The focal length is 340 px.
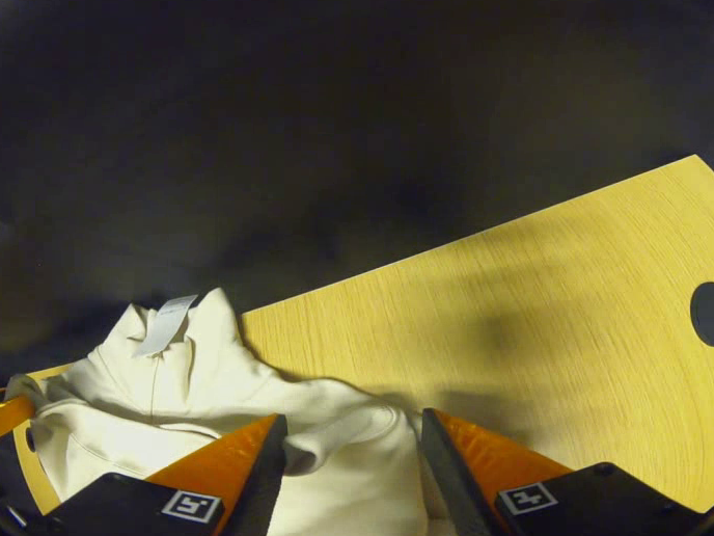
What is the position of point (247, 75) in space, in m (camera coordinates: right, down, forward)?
(-0.045, -0.090, 0.112)

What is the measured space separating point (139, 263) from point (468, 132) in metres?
0.236

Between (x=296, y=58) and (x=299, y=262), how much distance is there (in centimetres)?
16.8

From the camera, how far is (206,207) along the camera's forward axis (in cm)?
17.6

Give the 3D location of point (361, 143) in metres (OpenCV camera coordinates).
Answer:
(0.003, -0.072, 0.161)

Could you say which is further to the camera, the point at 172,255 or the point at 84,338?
the point at 84,338

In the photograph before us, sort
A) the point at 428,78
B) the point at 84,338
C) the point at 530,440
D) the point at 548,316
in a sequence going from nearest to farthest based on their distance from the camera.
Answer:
the point at 428,78 → the point at 530,440 → the point at 548,316 → the point at 84,338

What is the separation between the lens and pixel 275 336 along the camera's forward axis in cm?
25.0

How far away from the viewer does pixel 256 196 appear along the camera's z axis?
0.589 ft

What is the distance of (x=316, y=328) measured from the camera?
0.800 feet

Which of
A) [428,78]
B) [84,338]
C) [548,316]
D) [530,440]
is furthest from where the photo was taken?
[84,338]

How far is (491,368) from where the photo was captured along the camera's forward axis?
192 mm

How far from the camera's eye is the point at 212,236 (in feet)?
0.654

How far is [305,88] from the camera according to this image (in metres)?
0.125

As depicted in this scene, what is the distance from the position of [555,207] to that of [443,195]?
11.0 cm

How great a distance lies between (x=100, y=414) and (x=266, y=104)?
0.305 meters

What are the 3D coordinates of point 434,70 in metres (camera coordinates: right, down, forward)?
(0.036, -0.103, 0.126)

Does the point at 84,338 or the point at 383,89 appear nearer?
the point at 383,89

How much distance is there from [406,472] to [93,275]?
0.875 feet

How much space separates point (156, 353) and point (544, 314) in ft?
1.013

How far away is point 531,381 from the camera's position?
17.8 centimetres

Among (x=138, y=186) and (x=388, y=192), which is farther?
(x=388, y=192)

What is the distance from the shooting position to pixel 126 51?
0.080 metres
